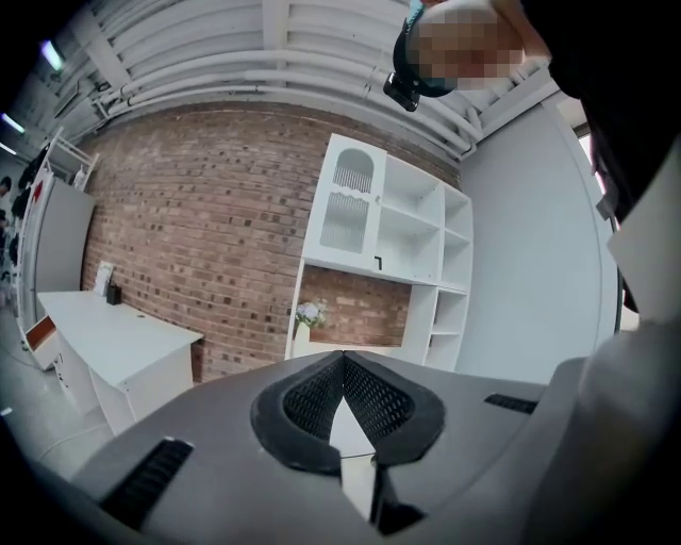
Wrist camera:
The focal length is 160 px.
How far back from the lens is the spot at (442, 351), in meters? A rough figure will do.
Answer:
0.90 meters
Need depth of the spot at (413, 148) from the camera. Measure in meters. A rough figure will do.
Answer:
1.15 meters
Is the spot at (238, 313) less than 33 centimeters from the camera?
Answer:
no
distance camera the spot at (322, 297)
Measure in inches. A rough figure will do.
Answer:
36 inches
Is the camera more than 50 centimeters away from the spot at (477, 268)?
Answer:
yes
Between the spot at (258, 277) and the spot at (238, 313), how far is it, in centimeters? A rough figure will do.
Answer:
24 centimeters
